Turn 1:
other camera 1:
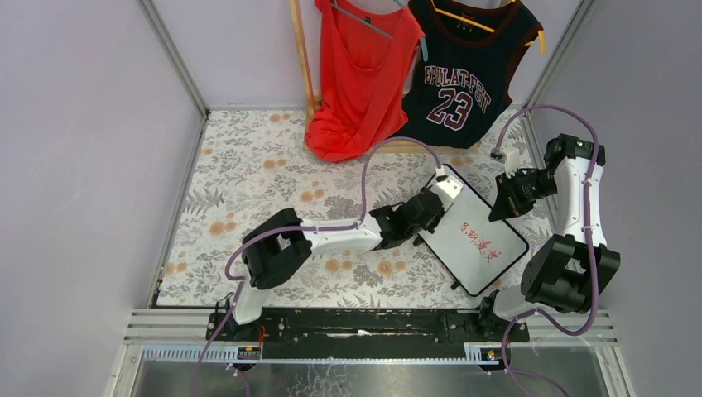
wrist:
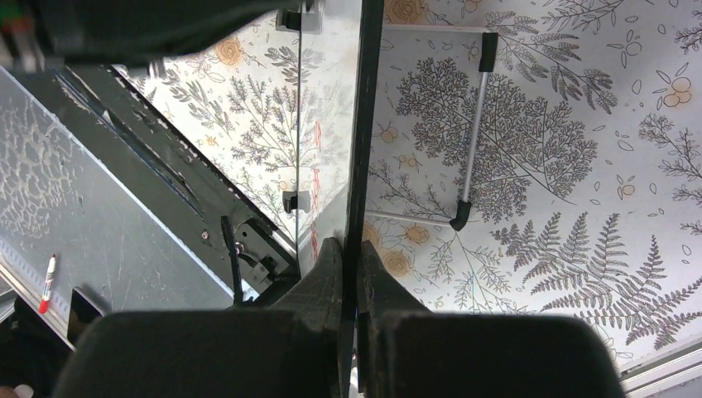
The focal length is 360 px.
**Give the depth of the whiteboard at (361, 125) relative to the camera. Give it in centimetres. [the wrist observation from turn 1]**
11.0 centimetres

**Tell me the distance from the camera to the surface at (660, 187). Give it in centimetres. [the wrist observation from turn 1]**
24.1 centimetres

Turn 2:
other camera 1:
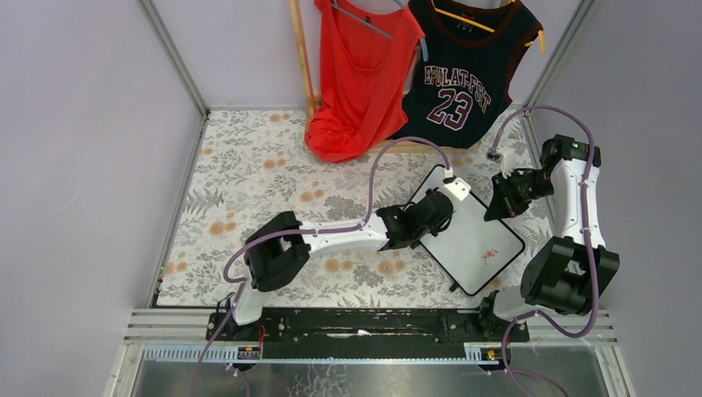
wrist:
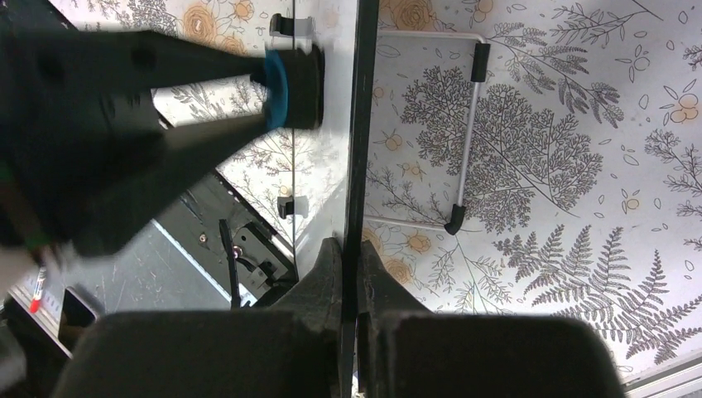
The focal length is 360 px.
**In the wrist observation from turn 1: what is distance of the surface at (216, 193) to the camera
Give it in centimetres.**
39.8 centimetres

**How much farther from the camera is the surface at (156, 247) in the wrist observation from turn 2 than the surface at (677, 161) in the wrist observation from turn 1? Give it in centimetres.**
22.8 centimetres

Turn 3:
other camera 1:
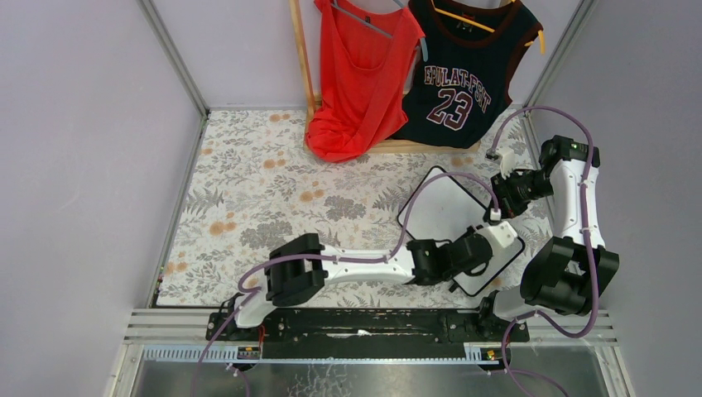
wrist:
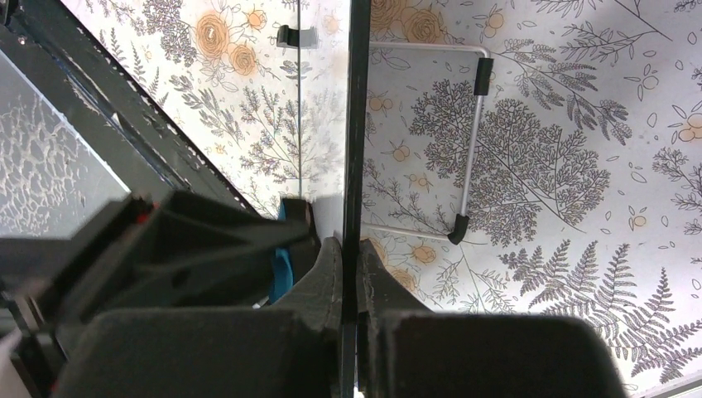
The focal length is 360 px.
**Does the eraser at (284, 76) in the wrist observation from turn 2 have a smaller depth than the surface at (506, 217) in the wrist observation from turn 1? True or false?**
True

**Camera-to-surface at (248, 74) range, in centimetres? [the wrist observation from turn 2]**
15.7 centimetres

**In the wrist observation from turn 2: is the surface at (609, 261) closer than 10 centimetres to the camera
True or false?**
False

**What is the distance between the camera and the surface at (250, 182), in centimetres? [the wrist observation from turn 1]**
37.6 centimetres

